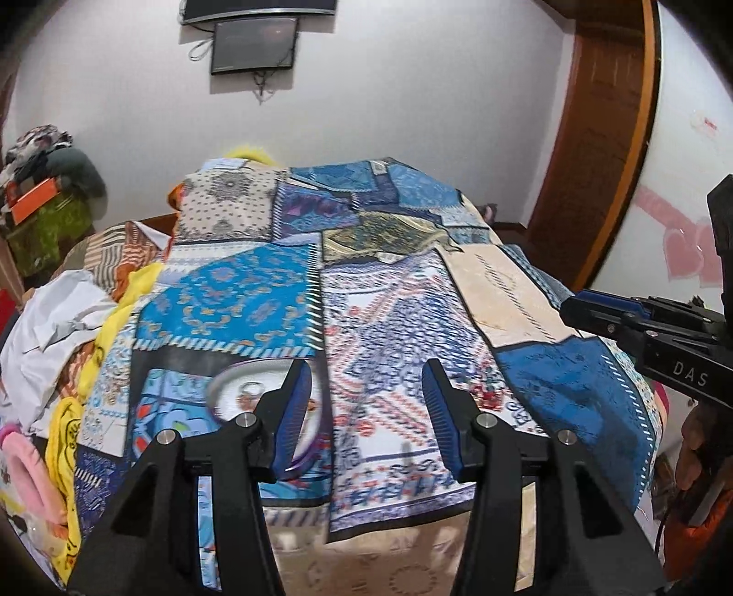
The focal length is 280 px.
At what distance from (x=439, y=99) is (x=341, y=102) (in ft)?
1.872

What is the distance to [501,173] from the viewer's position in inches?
68.65

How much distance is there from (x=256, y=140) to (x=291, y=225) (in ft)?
3.086

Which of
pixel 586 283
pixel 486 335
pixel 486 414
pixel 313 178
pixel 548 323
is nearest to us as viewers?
pixel 486 414

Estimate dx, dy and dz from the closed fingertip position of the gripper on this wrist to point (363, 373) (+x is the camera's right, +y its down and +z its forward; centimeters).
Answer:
(-0.3, 3.6, 12.0)

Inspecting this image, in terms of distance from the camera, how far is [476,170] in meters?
1.683

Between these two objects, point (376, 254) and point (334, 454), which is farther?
point (376, 254)

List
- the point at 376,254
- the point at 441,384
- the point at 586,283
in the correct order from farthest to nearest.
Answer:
the point at 586,283 → the point at 376,254 → the point at 441,384

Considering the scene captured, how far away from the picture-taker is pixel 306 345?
28.2cm

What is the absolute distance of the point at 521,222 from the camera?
83.26 inches

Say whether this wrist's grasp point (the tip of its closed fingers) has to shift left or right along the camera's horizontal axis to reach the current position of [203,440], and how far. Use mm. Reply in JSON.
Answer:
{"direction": "left", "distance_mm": 49}

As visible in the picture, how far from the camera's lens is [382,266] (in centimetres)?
38.2

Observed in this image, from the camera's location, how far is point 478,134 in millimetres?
1490

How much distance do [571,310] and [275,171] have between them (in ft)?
2.304

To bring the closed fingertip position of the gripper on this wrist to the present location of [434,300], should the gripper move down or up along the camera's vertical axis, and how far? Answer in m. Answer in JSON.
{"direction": "up", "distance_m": 0.030}

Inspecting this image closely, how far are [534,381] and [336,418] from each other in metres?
0.181

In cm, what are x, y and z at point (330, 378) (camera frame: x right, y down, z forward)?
(-3.5, 7.8, 25.7)

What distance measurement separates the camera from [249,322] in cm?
29.3

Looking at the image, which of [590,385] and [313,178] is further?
[313,178]

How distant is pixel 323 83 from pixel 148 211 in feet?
3.797

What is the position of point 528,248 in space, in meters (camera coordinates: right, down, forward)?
(1.297, -0.379, 1.989)

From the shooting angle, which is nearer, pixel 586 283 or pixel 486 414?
pixel 486 414

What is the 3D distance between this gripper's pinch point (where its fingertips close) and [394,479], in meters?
0.081

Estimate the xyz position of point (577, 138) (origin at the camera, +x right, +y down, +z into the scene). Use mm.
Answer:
(1482, -1110, 1332)

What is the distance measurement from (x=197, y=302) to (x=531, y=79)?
2.227 meters

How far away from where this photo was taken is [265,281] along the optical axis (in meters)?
0.347

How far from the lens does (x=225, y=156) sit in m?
1.176
